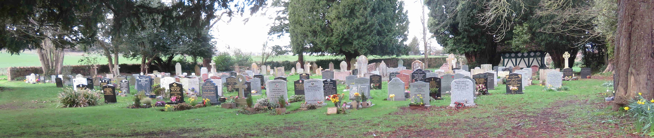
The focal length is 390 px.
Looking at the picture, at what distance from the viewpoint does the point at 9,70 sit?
1085 inches

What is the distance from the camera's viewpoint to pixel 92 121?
896 cm

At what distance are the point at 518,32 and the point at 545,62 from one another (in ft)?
34.6

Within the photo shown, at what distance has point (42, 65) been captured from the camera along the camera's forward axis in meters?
27.2

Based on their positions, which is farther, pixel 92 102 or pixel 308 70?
pixel 308 70

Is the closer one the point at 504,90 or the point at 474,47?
the point at 504,90

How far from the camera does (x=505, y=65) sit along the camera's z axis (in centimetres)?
3341

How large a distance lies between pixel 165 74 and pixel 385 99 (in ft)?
48.6

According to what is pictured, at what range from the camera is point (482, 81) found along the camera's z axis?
13336 mm

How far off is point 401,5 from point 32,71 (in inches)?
1190

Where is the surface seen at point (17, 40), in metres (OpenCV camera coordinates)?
(-7.16, -0.67, 9.05)

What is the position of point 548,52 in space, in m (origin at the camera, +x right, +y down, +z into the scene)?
(16.62, -1.23, 29.45)

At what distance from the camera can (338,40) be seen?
108 feet

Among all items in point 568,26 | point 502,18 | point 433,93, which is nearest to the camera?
point 433,93

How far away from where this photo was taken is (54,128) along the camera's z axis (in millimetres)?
8039

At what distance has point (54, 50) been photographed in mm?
25359

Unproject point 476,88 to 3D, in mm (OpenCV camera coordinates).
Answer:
(4953, 645, 12953)

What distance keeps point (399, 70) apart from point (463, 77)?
8.92 m

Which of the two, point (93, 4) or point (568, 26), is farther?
point (568, 26)

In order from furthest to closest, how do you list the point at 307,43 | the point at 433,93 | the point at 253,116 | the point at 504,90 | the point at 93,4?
the point at 307,43 → the point at 504,90 → the point at 433,93 → the point at 253,116 → the point at 93,4

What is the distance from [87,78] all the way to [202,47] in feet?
53.1

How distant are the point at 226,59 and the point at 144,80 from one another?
67.0ft

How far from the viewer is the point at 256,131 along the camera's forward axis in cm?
737
